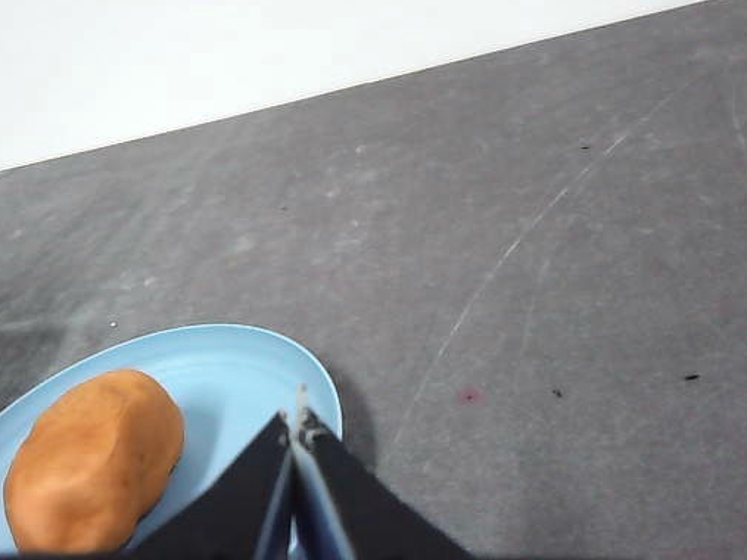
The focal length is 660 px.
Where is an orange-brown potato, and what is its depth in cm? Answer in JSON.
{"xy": [89, 470], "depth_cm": 25.2}
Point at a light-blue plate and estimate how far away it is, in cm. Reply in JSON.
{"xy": [230, 375], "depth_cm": 35.4}
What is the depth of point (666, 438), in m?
0.254
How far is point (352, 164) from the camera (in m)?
0.560
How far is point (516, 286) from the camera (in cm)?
35.6
